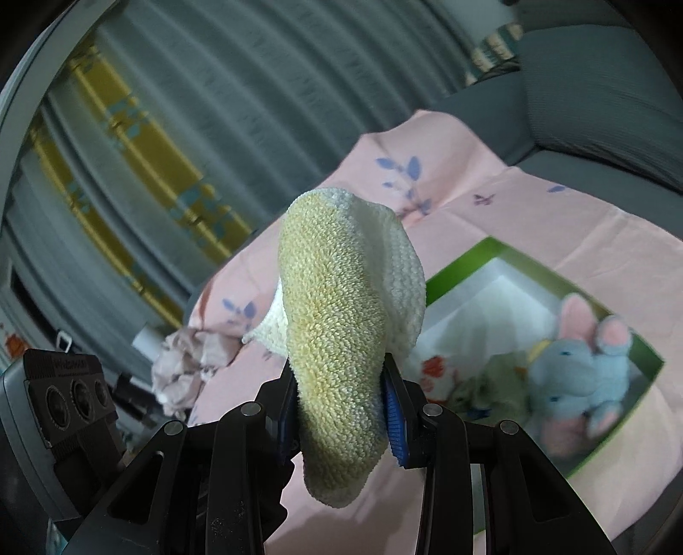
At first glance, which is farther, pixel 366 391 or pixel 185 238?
pixel 185 238

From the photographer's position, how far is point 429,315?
0.334m

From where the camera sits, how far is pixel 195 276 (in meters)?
1.098

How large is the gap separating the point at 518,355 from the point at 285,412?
198 millimetres

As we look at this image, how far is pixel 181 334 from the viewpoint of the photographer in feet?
2.186

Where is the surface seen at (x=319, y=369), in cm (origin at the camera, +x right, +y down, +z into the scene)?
(-0.7, 2.7, 8.9)

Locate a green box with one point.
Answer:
(461, 273)

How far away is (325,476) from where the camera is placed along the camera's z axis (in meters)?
0.081

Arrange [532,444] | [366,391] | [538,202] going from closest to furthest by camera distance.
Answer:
1. [532,444]
2. [366,391]
3. [538,202]

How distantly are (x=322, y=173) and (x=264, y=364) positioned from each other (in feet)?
2.531

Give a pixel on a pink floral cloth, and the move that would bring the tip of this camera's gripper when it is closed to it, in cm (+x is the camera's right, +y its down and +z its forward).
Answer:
(555,222), offset (35.5, -15.1, 18.6)

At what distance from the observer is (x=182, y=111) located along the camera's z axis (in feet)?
2.532

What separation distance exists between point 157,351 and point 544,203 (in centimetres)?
155.5

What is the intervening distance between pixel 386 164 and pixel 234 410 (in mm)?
618

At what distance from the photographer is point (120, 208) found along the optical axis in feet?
2.859

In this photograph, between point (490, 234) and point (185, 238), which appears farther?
point (185, 238)

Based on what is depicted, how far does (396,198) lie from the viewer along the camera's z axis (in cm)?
58.2

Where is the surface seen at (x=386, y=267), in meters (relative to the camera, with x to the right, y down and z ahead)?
(0.023, -0.012, 0.129)

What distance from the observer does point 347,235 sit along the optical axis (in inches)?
4.22

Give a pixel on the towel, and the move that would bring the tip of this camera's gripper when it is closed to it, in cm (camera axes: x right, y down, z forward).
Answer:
(342, 308), offset (0.0, -3.1, -3.4)
